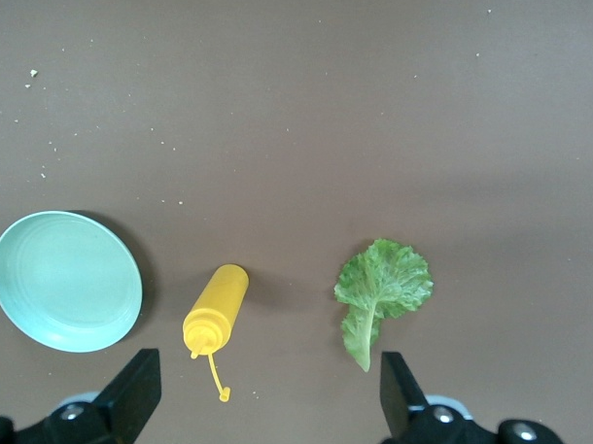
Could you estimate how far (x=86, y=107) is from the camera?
45.5cm

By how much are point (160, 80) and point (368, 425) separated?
551 mm

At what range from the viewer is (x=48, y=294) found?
1.686 feet

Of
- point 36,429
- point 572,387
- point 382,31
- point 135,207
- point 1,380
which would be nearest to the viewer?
point 36,429

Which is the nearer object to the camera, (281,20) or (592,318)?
(281,20)

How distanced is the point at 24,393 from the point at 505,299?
0.707 m

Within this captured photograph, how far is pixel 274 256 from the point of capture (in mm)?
493

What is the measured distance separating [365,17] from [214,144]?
0.742 ft

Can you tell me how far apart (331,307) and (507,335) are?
24.4 centimetres

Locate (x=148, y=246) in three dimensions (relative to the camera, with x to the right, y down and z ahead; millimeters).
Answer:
(-195, 32, 496)

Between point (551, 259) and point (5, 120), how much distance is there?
0.710 meters

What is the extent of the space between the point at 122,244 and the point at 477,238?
17.68 inches

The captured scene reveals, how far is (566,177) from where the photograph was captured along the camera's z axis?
1.483ft

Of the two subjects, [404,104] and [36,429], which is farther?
[404,104]

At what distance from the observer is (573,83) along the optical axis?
42.6 cm

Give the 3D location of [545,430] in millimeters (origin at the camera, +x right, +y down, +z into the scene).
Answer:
(63, 53, 94)

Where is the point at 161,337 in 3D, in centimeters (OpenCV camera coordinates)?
(-19.0, 16.3, 52.9)

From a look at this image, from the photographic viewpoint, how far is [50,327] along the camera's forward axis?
1.702ft

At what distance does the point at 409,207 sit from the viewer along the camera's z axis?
1.540 ft

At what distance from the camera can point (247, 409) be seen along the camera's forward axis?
0.553 metres

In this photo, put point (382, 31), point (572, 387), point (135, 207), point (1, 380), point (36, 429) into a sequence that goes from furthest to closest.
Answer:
point (1, 380)
point (572, 387)
point (135, 207)
point (382, 31)
point (36, 429)

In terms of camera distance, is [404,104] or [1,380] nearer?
[404,104]

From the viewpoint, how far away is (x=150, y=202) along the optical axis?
0.481 metres
